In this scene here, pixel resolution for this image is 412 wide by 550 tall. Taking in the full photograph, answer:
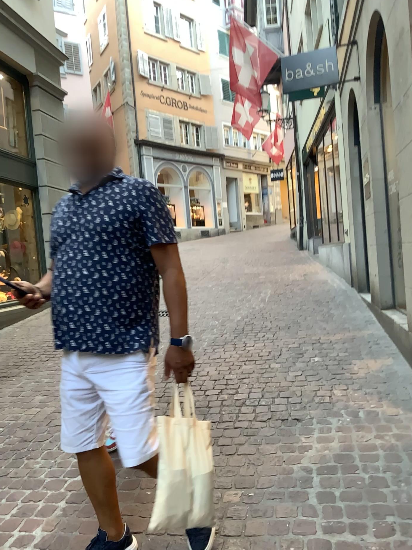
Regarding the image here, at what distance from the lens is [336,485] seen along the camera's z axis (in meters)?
2.14

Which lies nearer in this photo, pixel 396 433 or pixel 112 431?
pixel 112 431

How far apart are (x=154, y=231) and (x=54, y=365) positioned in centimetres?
316

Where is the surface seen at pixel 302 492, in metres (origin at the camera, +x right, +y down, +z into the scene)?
(0.43, 0.97, 2.12)

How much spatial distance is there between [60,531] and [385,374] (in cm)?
240

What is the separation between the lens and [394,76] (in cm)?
320

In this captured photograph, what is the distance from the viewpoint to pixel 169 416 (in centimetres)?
156

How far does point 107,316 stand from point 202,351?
2.93m

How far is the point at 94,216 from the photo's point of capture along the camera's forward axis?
167 centimetres

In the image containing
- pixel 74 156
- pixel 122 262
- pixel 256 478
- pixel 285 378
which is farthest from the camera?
pixel 285 378

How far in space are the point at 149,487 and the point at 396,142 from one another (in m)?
2.72

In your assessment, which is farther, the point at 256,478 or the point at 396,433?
the point at 396,433

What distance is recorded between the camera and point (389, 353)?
3.85 metres

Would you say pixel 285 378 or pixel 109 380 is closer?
pixel 109 380

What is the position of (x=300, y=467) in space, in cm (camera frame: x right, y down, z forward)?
(46, 93, 231)

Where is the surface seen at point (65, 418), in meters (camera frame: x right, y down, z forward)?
(-0.52, 0.53, 1.76)

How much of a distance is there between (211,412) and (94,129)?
2037 millimetres

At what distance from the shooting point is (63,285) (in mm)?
1673

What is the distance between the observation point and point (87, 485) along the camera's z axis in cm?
181

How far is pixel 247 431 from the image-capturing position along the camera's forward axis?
9.01ft

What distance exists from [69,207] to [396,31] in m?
2.54

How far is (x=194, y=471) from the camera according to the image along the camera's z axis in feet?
4.94

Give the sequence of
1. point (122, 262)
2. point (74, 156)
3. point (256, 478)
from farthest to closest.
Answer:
point (256, 478) > point (74, 156) > point (122, 262)
